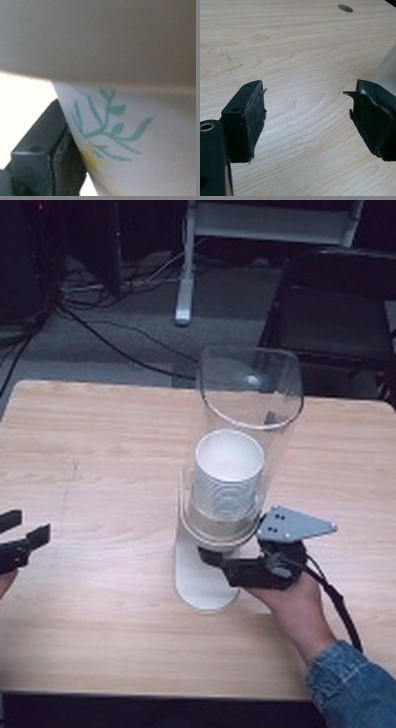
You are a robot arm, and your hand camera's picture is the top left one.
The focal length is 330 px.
Prompt: Looking at this photo, is the spot at column 134, row 2 farther from the camera than the lowest paper cup at column 184, row 166?
Response: no

Prompt: From where this photo was taken, how far away is the spot at column 148, row 134?
Response: approx. 2 inches

Prompt: Which is closer to where the photo was taken from, the spot at column 52, row 0 or the spot at column 181, row 183?
Response: the spot at column 52, row 0

Prompt: I'd like to know the distance between the spot at column 43, row 49 and the spot at column 148, row 134.
Response: approx. 1 inch

